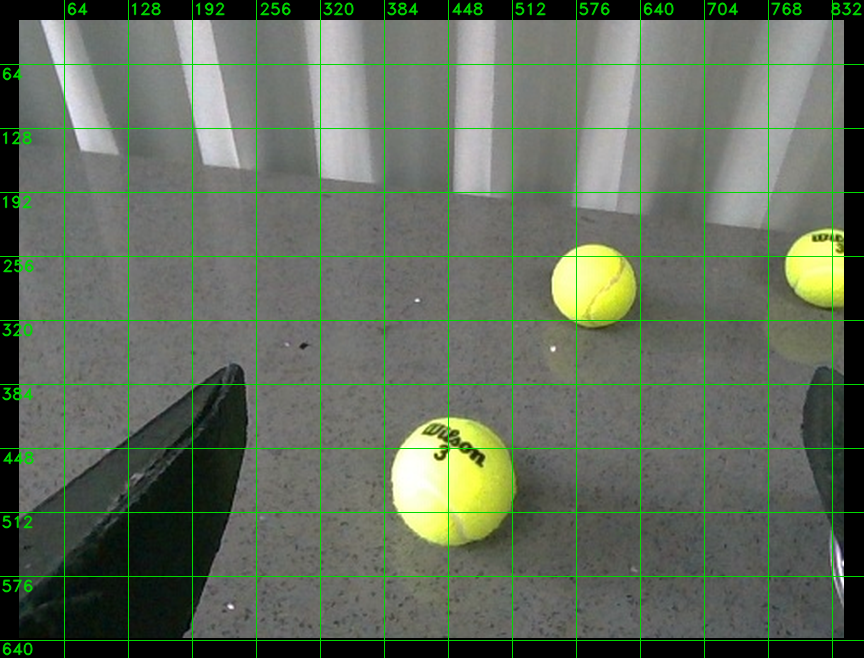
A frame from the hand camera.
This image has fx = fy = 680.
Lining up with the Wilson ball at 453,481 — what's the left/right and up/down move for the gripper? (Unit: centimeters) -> left: 1.1 cm, down: 20.9 cm
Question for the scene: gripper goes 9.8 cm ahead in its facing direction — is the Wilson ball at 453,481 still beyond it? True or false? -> true
